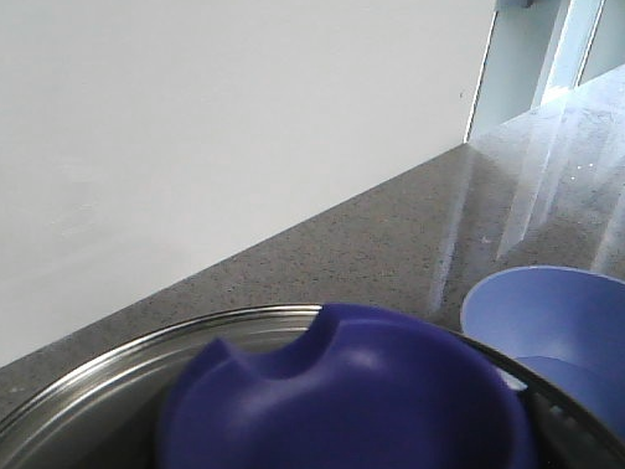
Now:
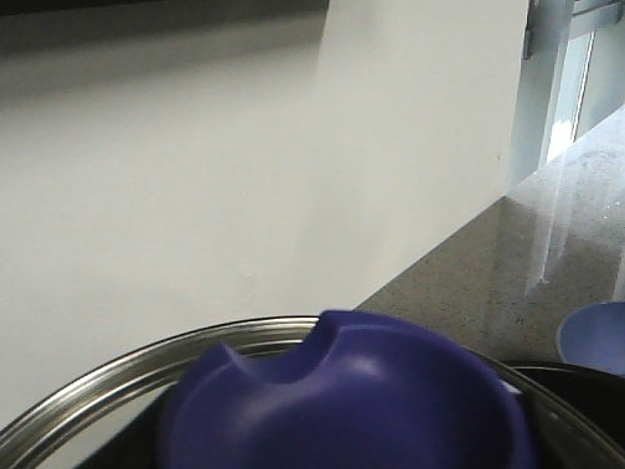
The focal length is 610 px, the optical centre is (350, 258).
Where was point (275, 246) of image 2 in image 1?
[122, 149]
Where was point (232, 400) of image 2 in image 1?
on the gripper
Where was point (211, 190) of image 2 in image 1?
[0, 49]
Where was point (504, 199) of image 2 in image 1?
[464, 146]
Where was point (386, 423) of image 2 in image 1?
moved
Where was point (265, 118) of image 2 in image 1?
out of view
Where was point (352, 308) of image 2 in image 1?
[248, 246]
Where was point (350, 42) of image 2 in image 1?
out of view
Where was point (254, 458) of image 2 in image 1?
on the gripper
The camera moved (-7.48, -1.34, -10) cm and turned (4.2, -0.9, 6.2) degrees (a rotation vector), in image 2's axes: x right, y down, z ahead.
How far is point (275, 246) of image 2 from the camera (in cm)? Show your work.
Match in image 1: (122, 149)
Lens distortion: small
Corrected for the turn = (122, 149) rotated by (-4.2, 0.9, -6.2) degrees = (127, 219)
Parallax in x = 127 - 275 = -148 px
Pixels from centre = 127 - 350 = -223 px
Depth = (focal length * move right - pixels from centre * move ahead) / parallax = (610 * (-7.48) - (-223) * (-10)) / (-148) = (-4562.8 - 2230) / (-148) = -6792.8 / (-148) = 45.9 cm
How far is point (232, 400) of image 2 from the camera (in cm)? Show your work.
Match in image 1: it moves with the camera, so can't triangulate
Estimated depth ≈ 9.4 cm
